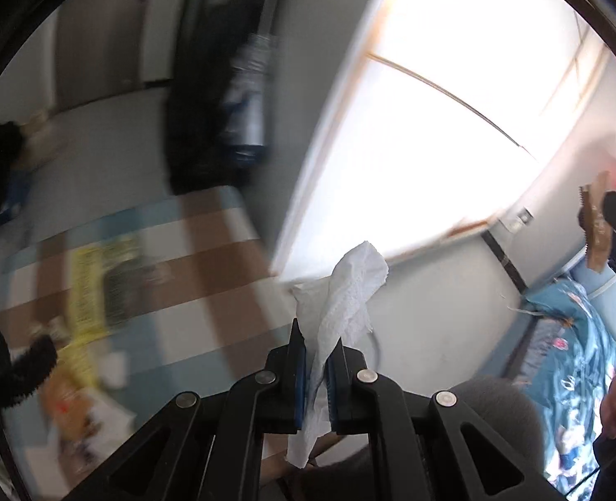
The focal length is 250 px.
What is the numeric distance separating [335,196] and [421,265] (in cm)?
78.2

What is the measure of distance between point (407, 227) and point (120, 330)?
2.240ft

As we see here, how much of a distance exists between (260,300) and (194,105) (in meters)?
0.326

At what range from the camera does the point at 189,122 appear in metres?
0.355

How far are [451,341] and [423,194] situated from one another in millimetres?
624

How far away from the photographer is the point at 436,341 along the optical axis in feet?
2.655

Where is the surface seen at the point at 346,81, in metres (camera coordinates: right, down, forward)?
(0.041, -0.188, 0.234)

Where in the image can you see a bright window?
(417, 149)

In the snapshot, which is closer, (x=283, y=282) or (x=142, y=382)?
(x=142, y=382)

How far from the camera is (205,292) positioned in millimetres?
276

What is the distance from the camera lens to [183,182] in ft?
1.360

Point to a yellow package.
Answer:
(86, 289)

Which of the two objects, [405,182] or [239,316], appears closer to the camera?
[239,316]

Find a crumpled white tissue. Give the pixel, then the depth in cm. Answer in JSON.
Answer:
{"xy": [347, 289], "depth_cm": 10.1}

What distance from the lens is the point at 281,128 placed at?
0.350 metres

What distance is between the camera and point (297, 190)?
1.163 ft

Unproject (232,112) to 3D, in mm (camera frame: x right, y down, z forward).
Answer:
(-110, -204, 324)

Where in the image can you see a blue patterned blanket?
(569, 356)

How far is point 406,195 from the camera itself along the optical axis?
0.519 metres

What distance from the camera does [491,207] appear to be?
997mm
